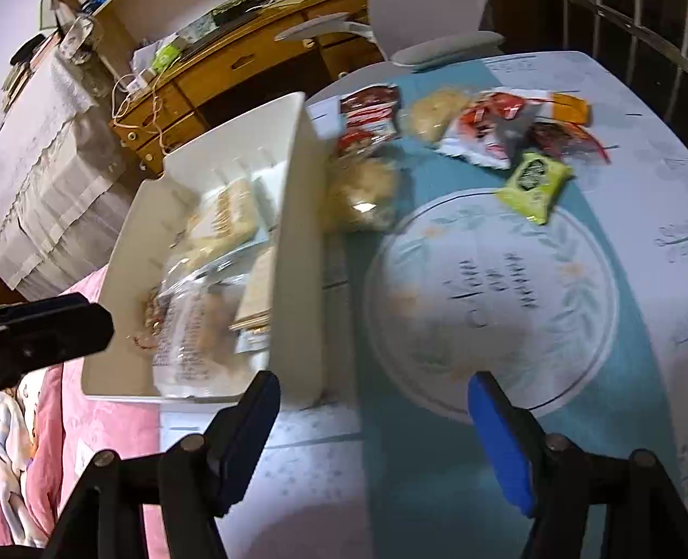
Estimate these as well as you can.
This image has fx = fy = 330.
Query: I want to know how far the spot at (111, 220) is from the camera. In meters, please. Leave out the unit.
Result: 1.232
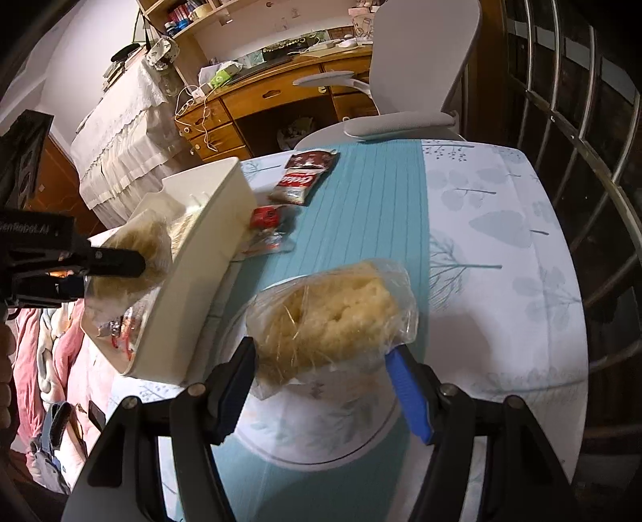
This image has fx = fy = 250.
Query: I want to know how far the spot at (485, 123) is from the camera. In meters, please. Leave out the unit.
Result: 0.531
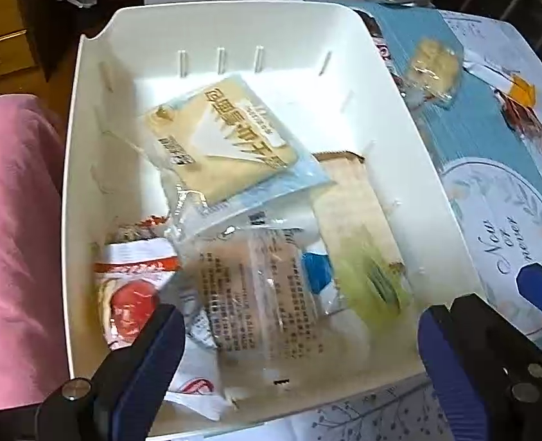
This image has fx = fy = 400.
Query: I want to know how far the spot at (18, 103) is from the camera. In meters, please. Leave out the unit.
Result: 0.487
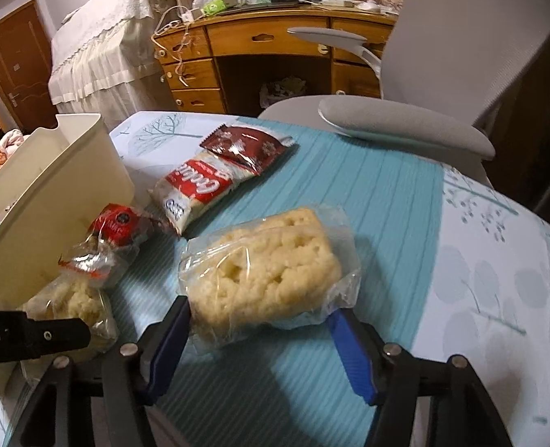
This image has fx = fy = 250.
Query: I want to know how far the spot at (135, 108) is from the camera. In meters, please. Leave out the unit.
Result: 1.137
